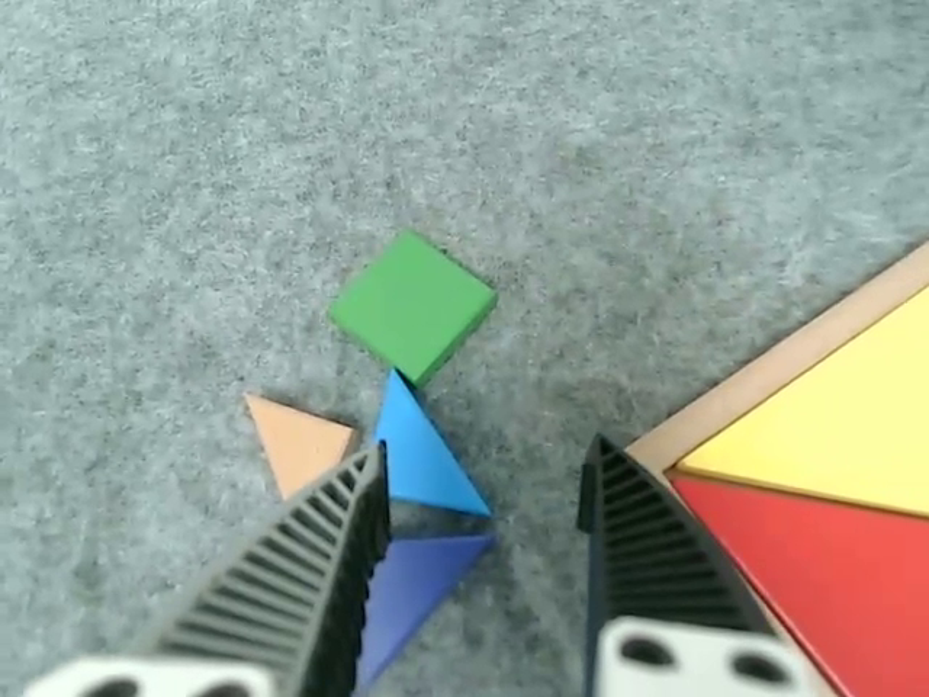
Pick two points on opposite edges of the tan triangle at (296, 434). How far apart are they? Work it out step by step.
Physical size ≈ 1.9 cm
Edge pixels: (263, 447), (334, 421)
Size in pixels = sqrt((334 - 263)^2 + (447 - 421)^2) = 76 px
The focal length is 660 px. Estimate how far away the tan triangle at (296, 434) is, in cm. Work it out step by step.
Depth = focal length * physical size / size in pixels = 660 * 1.9 / 76 = 16.5 cm
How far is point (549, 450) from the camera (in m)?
0.16
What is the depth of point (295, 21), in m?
0.22
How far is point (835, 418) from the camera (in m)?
0.15
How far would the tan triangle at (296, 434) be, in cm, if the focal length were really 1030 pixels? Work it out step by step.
Depth = focal length * physical size / size in pixels = 1030 * 1.9 / 76 = 25.8 cm
